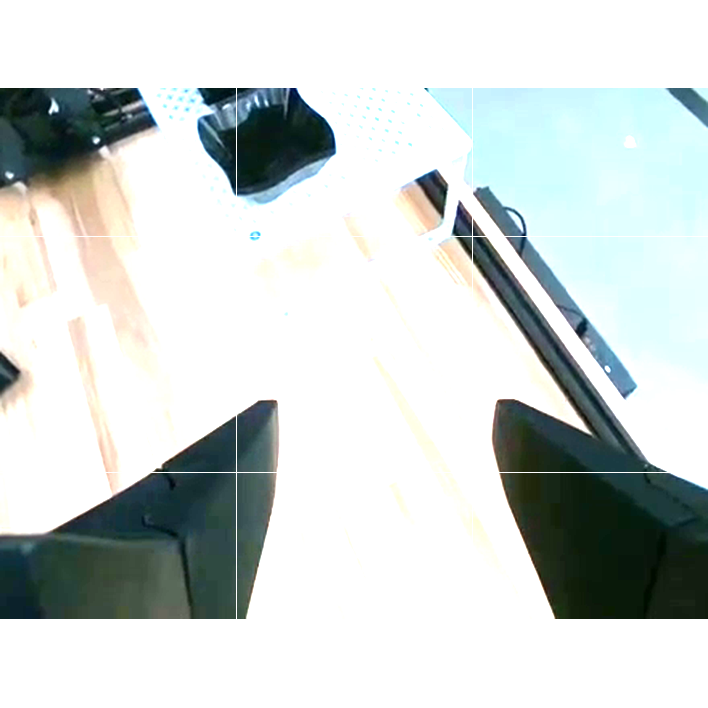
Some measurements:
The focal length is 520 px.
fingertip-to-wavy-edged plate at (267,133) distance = 374 mm.
